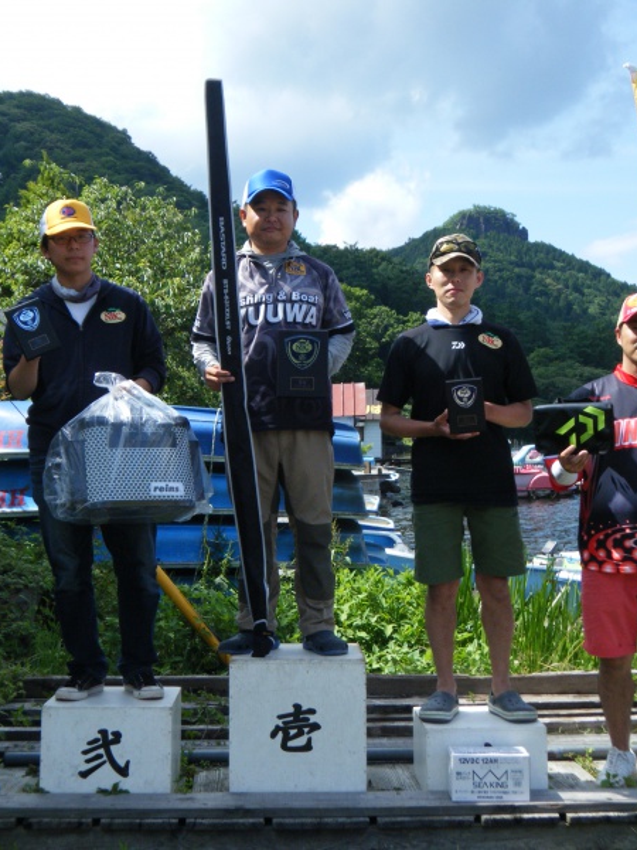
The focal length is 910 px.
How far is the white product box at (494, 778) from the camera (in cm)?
342.8
